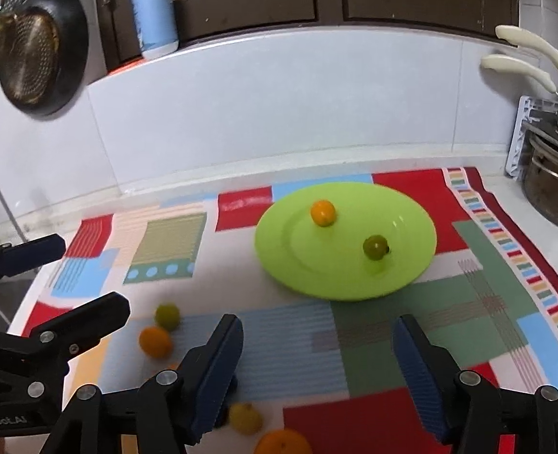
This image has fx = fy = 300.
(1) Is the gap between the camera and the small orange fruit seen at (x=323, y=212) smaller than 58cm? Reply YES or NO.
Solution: YES
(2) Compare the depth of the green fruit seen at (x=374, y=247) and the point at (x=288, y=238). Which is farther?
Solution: Looks like the point at (x=288, y=238).
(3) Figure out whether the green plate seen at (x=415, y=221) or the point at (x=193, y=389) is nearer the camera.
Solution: It's the point at (x=193, y=389).
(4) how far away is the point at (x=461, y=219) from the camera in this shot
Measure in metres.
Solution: It's 0.348m away.
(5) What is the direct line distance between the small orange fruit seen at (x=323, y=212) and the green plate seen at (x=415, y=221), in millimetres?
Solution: Straight line: 115mm.
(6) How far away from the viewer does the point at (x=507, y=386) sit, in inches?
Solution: 6.6in from the camera.
